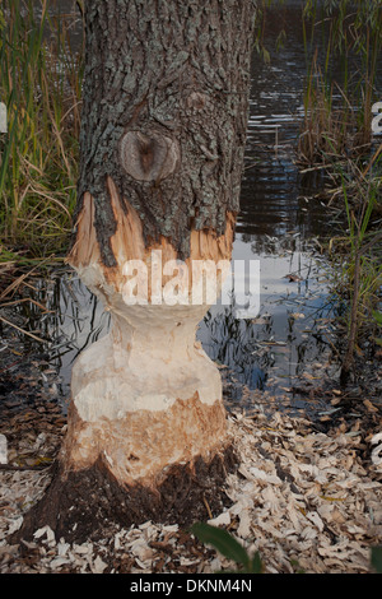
Q1. Width of the knot in bark greater than 0.3 ft? Reply YES or NO.
A1. YES

Q2. What is the distance between the camera and the exposed pale wood? No need to be exact. Tell me briefly.
A2. Looks like 6 ft.

